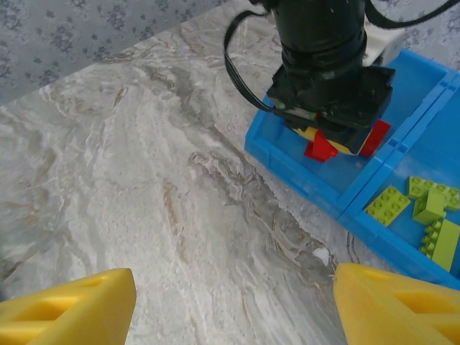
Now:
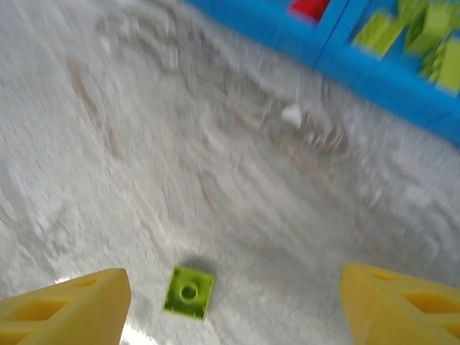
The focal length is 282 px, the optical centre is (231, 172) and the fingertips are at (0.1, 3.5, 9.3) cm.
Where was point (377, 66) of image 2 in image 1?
[384, 231]
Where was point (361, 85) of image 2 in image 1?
[371, 243]
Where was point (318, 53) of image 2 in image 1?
[340, 213]
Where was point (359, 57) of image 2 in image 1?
[370, 222]
